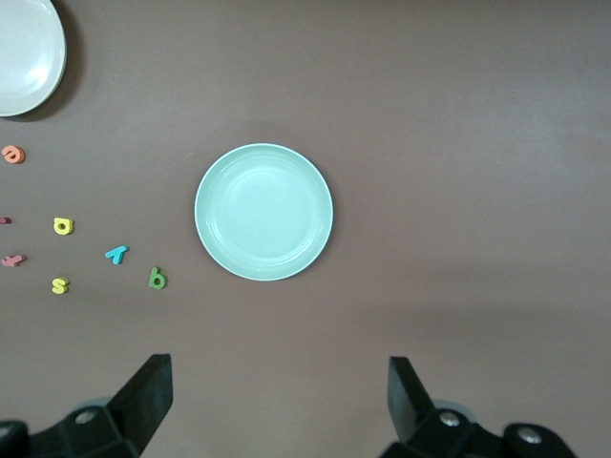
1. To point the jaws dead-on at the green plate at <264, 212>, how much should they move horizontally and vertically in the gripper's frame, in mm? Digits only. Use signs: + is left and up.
49, 42
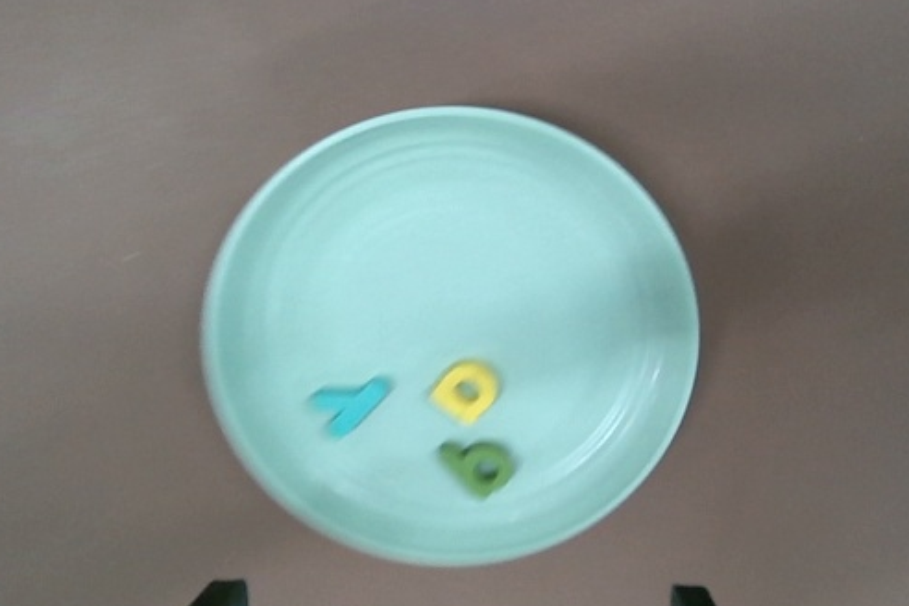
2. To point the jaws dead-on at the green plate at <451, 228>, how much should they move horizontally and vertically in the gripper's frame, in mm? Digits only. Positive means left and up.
13, 90
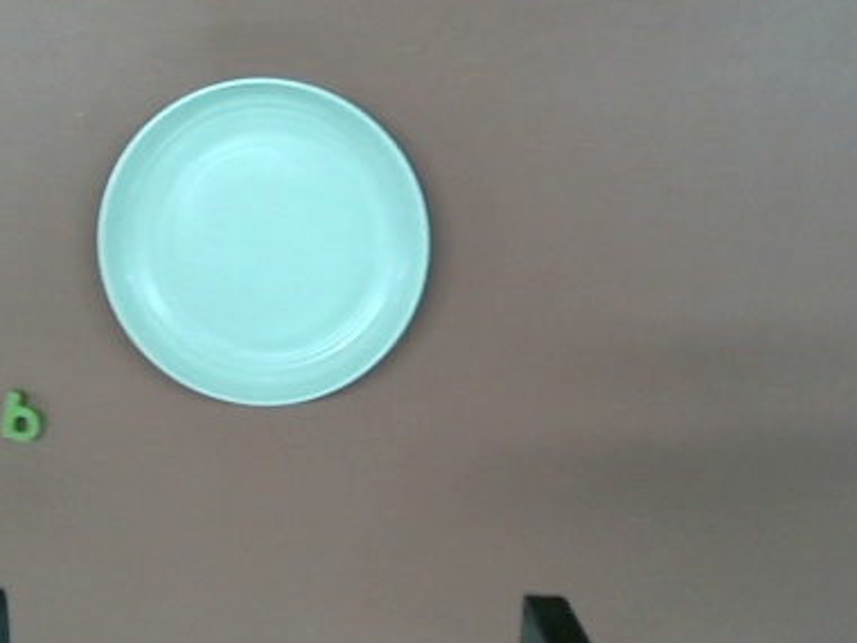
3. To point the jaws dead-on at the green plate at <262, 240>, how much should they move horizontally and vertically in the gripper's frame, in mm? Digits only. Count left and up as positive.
28, 50
